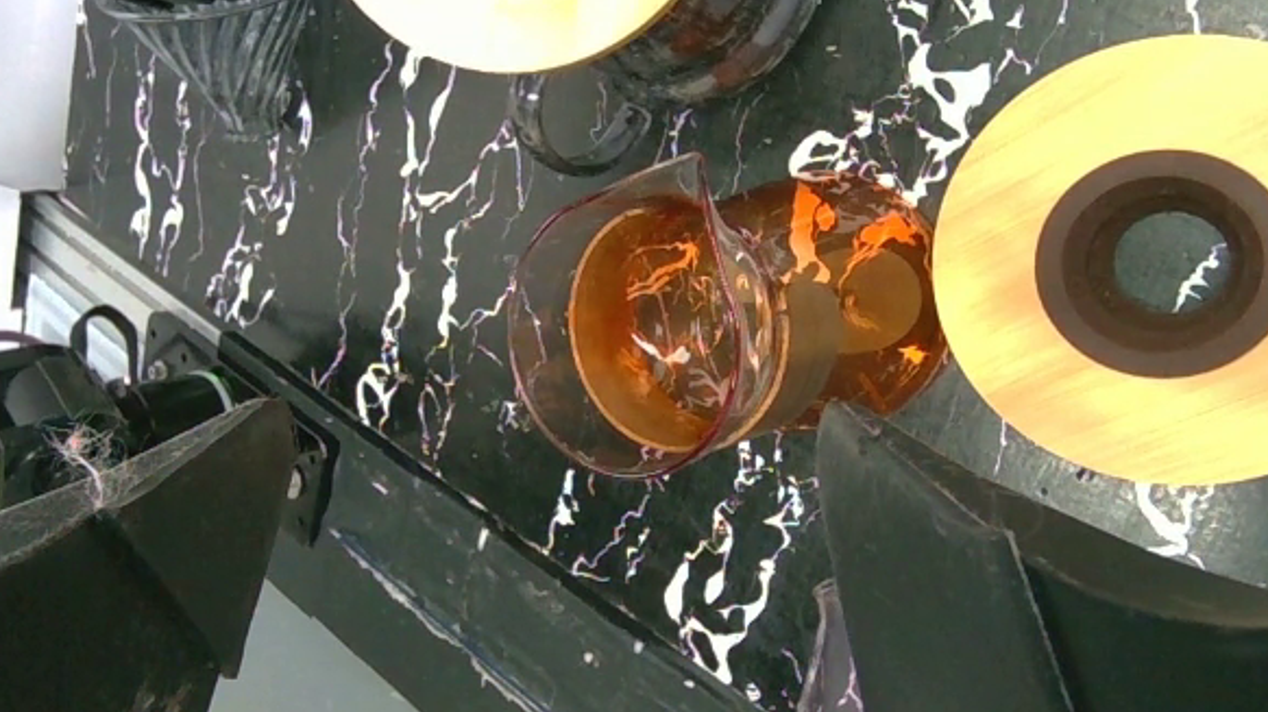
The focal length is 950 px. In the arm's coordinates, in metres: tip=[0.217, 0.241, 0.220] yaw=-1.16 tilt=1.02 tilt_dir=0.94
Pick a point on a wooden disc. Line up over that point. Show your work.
Wooden disc: at (1227, 103)
Going straight down, the gripper lands at: (937, 342)
Gap right in the picture ~ 0.074 m
Gap up in the picture ~ 0.064 m
Picture right, in the arm's axes = (cos(yaw), sin(yaw)) = (cos(-1.16), sin(-1.16)) = (0.399, -0.917)
Picture up, in the arm's axes = (-sin(yaw), cos(yaw)) = (0.917, 0.399)
Move = gap right * picture right + gap up * picture up = 0.074 * (0.399, -0.917) + 0.064 * (0.917, 0.399) = (0.088, -0.042) m
Target = tip + move = (0.217, 0.241) + (0.088, -0.042) = (0.305, 0.199) m
Distance to move = sqrt(0.088**2 + (-0.042)**2) = 0.098 m
Lined up before the move (within 0.02 m)? 0.098 >= 0.02, so no
